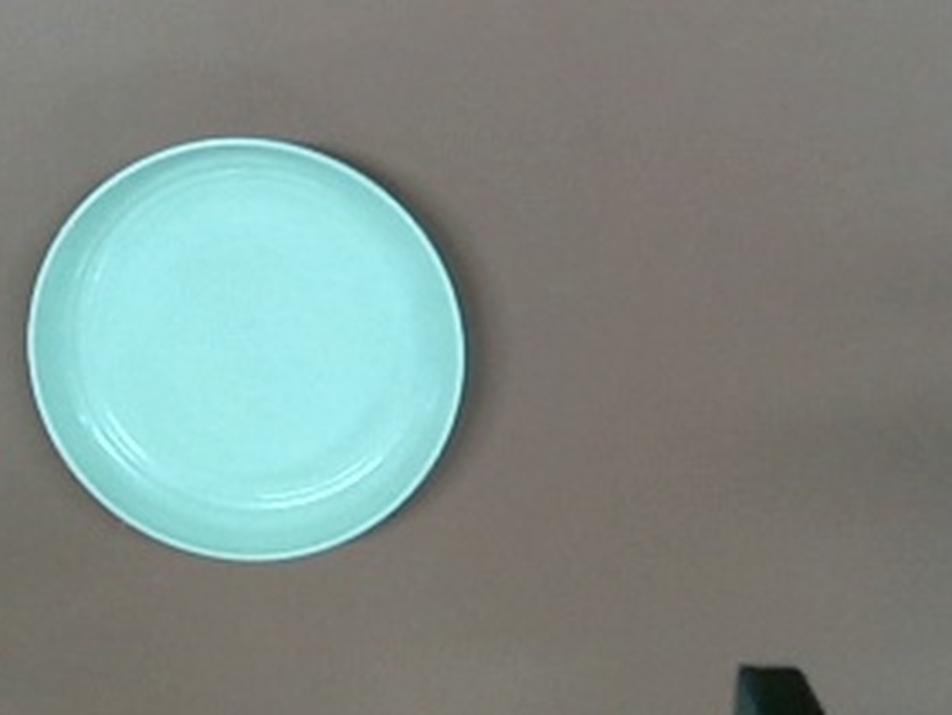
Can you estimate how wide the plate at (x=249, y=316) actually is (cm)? about 19.8 cm
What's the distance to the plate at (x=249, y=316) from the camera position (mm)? about 610 mm
